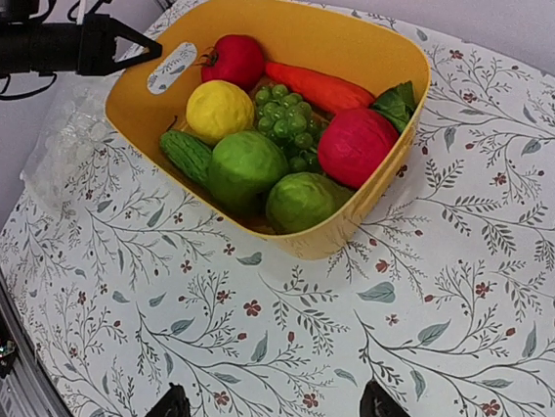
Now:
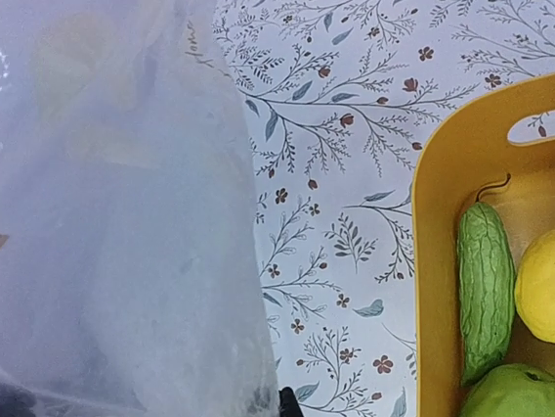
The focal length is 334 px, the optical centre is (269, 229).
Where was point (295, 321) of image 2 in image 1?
[185, 262]
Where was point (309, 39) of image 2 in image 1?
hidden
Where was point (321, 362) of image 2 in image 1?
[200, 300]
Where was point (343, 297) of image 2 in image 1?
[230, 246]
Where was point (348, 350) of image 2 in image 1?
[224, 292]
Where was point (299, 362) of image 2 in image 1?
[180, 298]
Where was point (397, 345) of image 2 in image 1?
[266, 292]
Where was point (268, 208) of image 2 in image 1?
hidden
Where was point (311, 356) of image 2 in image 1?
[192, 294]
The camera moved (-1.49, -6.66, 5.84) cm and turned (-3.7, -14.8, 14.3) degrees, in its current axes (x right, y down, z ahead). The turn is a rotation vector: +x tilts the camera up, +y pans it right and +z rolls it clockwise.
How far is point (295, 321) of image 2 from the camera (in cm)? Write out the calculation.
Match in image 1: (185, 262)
Lens distortion: small
Corrected for the turn = (185, 262) rotated by (3.7, 14.8, -14.3) degrees = (280, 248)
Disparity in y = 248 - 321 = -73 px
Pixels from centre = 248 - 229 = 19 px
Depth = (focal length * move down - pixels from centre * move ahead) / disparity = (334 * (-6.66) - 19 * 5.84) / (-73) = (-2224.44 - 110.96) / (-73) = -2335.4 / (-73) = 32.0 cm
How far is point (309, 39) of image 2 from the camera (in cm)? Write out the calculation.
Match in image 1: hidden, so can't triangulate
Depth by eye ≈ 36.6 cm
